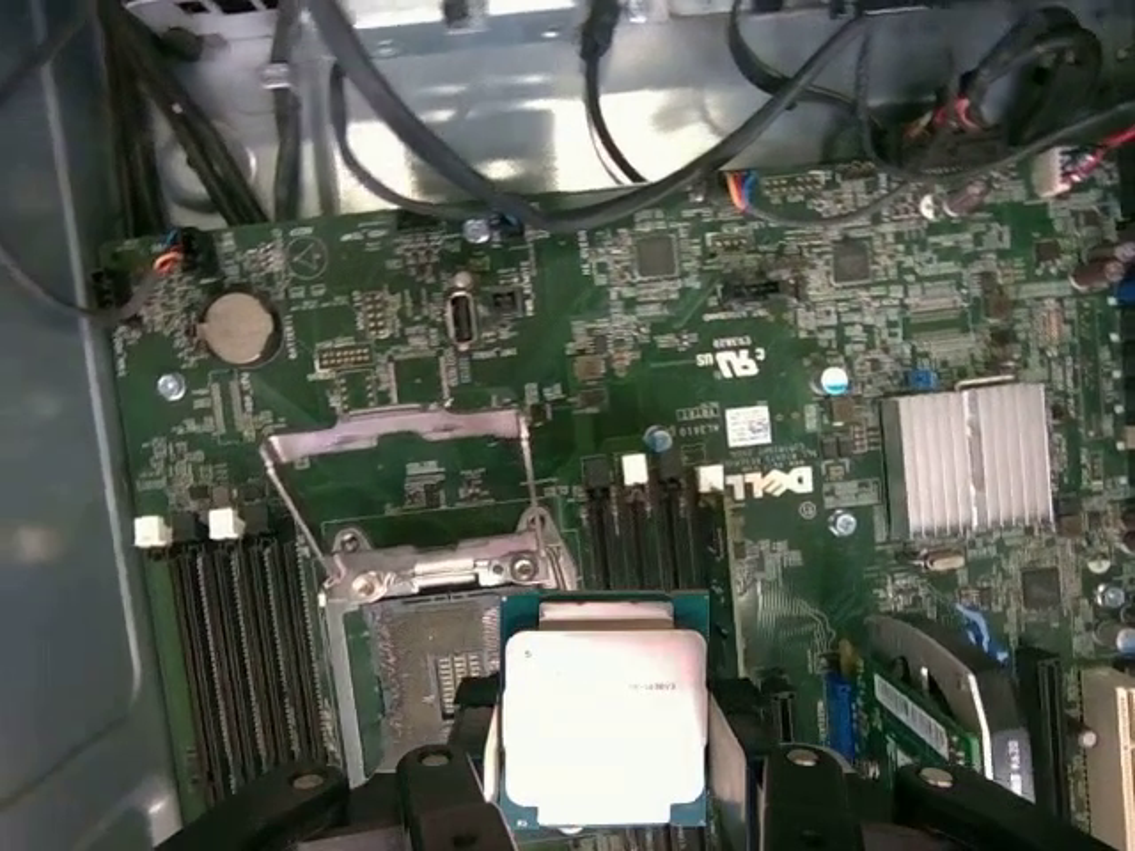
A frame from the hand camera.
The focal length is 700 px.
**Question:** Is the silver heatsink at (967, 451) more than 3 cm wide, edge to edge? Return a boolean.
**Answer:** true

